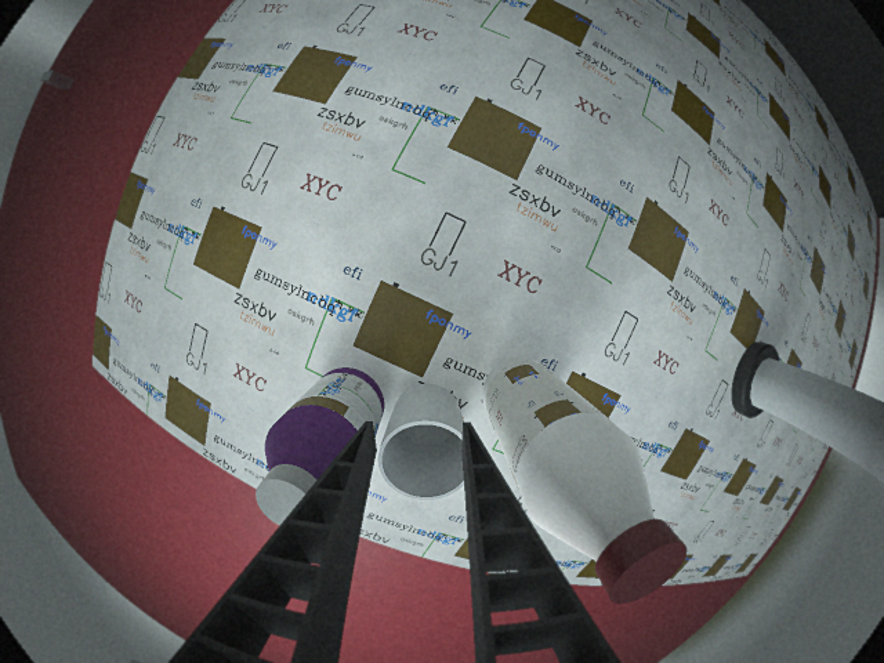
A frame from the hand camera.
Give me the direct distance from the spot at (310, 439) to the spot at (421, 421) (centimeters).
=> about 6.2 cm
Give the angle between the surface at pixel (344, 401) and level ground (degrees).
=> about 90 degrees
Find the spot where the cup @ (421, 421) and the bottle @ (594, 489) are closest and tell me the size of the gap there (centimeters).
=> about 1.7 cm
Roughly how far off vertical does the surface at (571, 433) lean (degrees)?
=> about 1 degree
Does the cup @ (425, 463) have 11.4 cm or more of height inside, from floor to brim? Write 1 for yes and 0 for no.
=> 0
